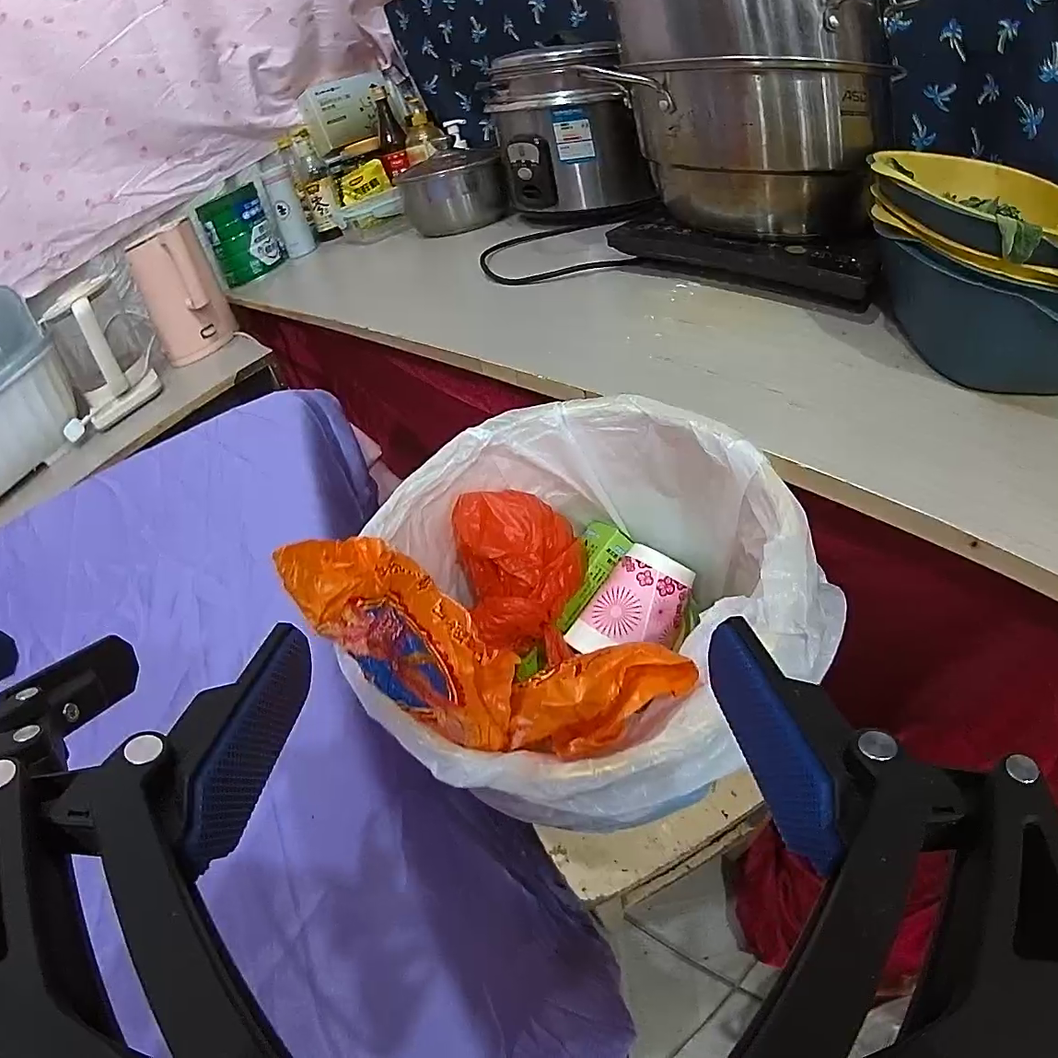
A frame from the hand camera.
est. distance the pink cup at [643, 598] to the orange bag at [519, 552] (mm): 88
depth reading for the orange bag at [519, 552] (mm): 358
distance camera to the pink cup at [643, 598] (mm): 364
